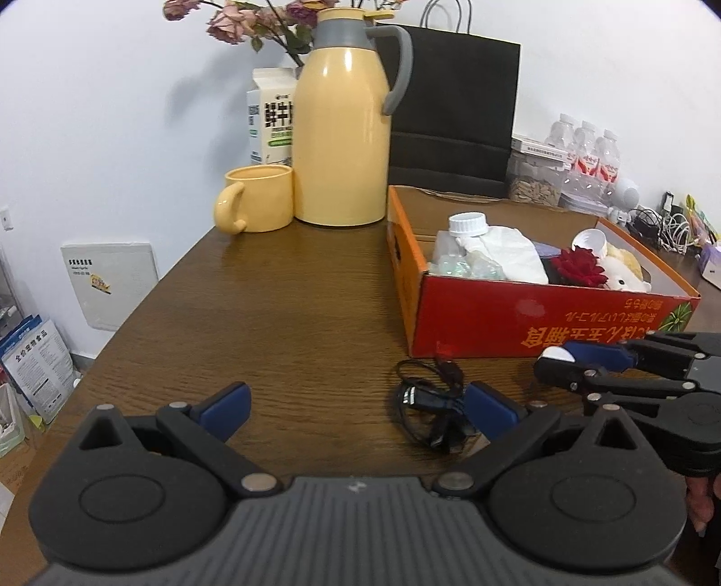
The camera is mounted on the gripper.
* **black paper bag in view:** Yep.
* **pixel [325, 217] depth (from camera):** 450 millimetres.
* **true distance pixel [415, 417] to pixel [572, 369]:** 103 millimetres.
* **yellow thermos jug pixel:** [343, 131]
